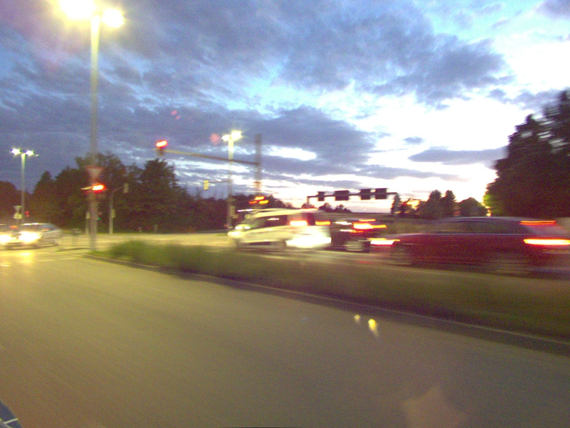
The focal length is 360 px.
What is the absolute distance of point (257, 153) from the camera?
89.9 feet

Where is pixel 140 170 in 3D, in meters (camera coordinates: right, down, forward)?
(-25.31, -7.37, 60.55)

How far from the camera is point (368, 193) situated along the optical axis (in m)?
73.9

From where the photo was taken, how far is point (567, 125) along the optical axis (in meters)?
30.5

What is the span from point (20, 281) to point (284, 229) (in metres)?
8.80

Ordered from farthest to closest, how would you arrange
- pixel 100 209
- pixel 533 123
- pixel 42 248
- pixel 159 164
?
pixel 159 164
pixel 100 209
pixel 533 123
pixel 42 248

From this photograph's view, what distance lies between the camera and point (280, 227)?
14348 millimetres

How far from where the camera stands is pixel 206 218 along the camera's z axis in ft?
223

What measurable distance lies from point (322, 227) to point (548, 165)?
2657 cm

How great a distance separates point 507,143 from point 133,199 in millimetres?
52807

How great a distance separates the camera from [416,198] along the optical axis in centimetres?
2926

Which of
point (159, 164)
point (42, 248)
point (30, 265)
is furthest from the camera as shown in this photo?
point (159, 164)

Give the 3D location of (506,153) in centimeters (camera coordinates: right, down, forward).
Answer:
(2157, -570, 3615)

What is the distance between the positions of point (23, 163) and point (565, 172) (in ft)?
186

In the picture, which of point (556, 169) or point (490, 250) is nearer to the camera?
point (490, 250)

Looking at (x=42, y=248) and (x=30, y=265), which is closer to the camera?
(x=30, y=265)

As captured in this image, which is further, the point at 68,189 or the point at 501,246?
the point at 68,189

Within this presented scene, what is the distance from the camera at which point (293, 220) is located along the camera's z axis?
546 inches

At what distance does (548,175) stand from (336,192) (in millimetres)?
49552

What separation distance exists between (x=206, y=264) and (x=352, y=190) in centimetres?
6853

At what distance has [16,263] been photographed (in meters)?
12.8

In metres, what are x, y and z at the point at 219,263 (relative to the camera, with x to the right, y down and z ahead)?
(-1.55, 1.13, 8.29)

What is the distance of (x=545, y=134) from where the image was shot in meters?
31.8
